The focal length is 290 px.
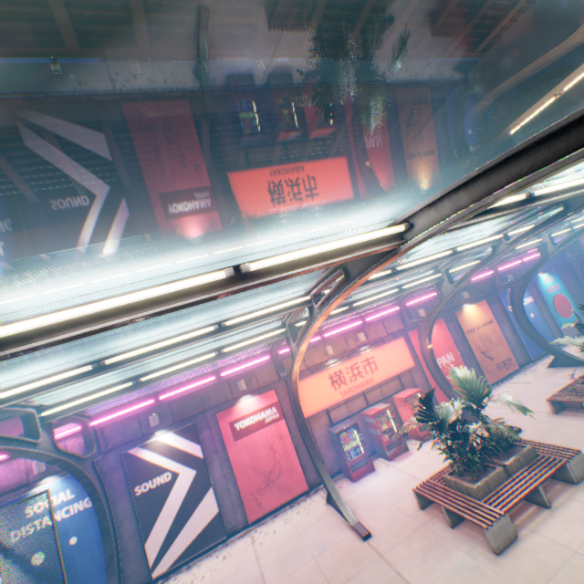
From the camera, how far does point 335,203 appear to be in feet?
75.0

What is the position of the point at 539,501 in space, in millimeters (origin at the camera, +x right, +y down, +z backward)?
(6343, 5362, -7477)

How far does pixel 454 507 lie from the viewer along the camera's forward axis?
8016mm

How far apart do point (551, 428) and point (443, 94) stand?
16479mm

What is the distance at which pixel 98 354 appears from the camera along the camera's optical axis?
29.5 metres

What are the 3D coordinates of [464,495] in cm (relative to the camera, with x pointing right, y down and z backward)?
(469, 554, -797)

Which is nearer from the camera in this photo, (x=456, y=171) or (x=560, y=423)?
(x=560, y=423)

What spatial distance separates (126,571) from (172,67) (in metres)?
18.5

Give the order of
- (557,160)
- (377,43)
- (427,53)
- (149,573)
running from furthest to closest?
(427,53), (377,43), (149,573), (557,160)

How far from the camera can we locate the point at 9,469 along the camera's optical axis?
9992 mm

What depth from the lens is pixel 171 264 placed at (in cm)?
1908

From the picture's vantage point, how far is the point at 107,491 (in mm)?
9727

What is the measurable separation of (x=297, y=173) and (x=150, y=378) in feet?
40.8

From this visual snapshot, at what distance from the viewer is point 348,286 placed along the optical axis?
546 centimetres

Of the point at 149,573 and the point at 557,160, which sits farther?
the point at 149,573

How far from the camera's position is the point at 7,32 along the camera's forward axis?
7.34 m

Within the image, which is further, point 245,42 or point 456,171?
point 456,171

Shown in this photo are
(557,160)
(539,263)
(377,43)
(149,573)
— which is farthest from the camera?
(539,263)

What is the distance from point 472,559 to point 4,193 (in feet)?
62.0

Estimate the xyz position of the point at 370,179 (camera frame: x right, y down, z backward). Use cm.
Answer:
(490, -699, -1811)

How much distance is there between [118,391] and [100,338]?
27.6m

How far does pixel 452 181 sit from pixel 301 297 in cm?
1755

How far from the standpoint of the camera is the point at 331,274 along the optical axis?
6.04 m
